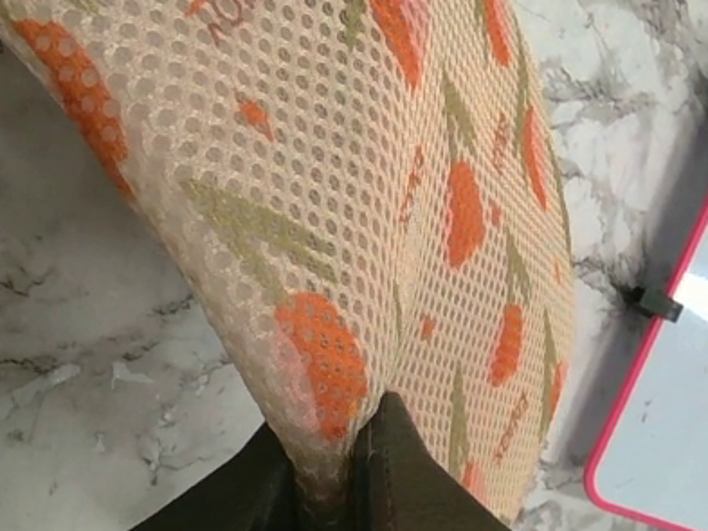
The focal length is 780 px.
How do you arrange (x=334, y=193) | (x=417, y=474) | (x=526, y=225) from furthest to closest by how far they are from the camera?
(x=526, y=225) → (x=334, y=193) → (x=417, y=474)

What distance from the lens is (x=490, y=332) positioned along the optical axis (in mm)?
190

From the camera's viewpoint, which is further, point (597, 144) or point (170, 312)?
point (597, 144)

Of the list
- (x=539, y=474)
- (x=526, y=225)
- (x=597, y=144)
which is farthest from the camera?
(x=539, y=474)

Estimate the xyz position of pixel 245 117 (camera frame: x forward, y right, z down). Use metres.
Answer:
(0.107, -0.015, -0.020)

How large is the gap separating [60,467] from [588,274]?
330mm

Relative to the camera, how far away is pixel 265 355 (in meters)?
0.10

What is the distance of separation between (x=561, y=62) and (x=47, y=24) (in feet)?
1.11

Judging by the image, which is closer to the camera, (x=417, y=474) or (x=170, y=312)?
(x=417, y=474)

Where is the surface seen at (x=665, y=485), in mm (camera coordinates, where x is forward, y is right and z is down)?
(517, 212, 149)

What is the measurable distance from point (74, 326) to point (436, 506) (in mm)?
190

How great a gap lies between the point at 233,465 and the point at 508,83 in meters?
0.14

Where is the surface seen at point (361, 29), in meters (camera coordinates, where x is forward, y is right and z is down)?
(0.126, 0.001, -0.037)

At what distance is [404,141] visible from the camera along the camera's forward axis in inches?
5.27

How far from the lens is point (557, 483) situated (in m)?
0.53

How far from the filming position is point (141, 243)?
0.841ft

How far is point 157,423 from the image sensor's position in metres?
0.28

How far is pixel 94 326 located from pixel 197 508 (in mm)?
180

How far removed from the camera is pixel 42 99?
0.730 feet

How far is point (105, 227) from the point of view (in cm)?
24.6

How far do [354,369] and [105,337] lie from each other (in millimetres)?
165

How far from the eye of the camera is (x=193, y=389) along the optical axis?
287mm

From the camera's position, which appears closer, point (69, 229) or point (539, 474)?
point (69, 229)
